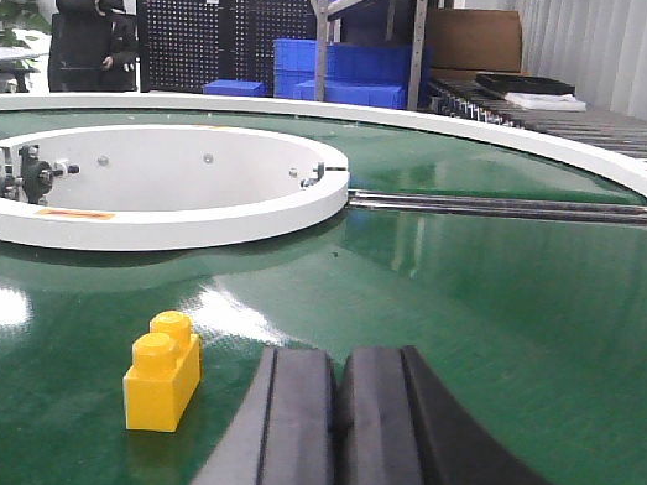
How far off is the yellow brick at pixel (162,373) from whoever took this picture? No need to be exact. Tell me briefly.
I'd estimate 39 cm.

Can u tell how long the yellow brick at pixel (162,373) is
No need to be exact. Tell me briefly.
8 cm end to end.

